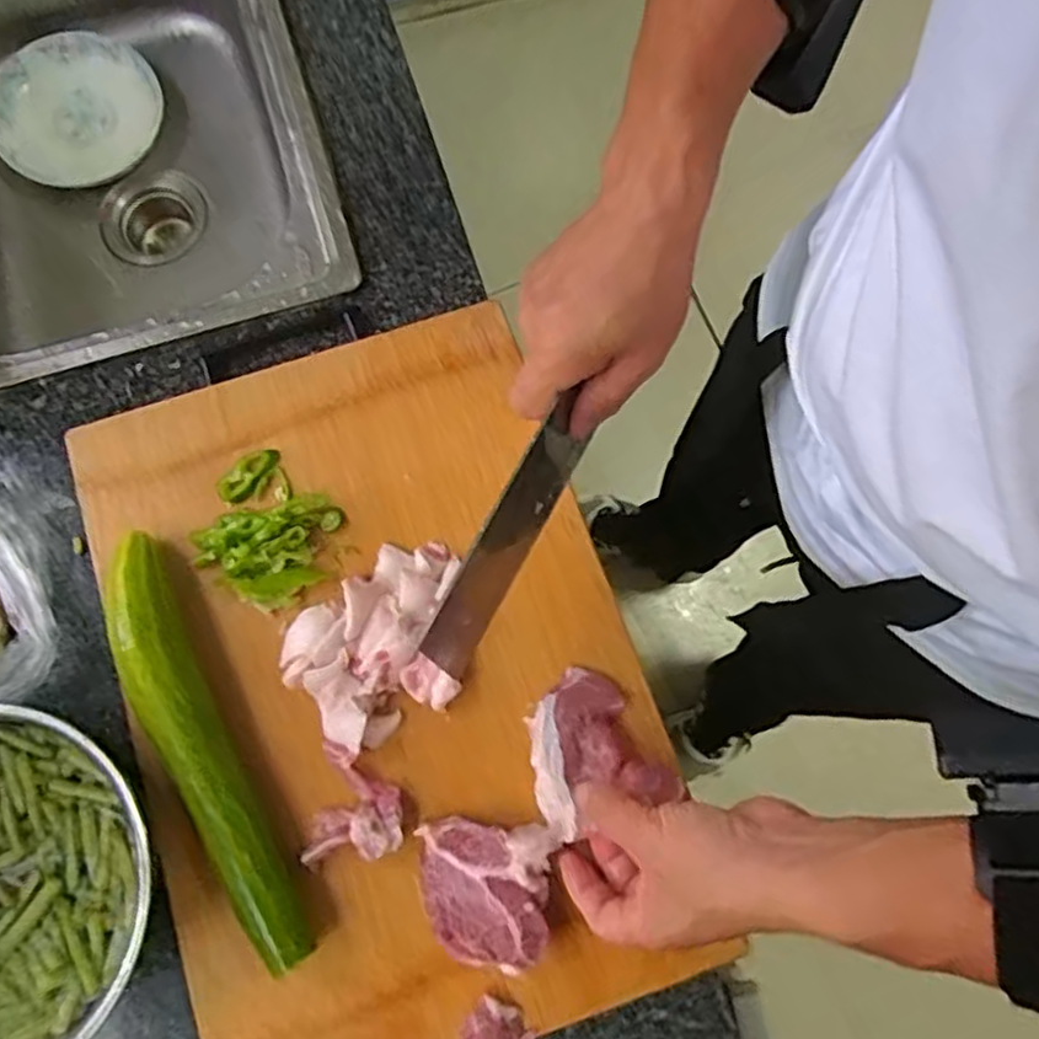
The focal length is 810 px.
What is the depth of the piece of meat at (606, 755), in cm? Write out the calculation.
Opposite edges: (581, 668), (637, 801)
Physical span ≈ 8.6 cm
Span in pixels = √((637 − 581)² + (801 − 668)²) = 144 px
Distance = focal length × physical span / span in pixels = 810 × 8.6 / 144 = 48.4 cm
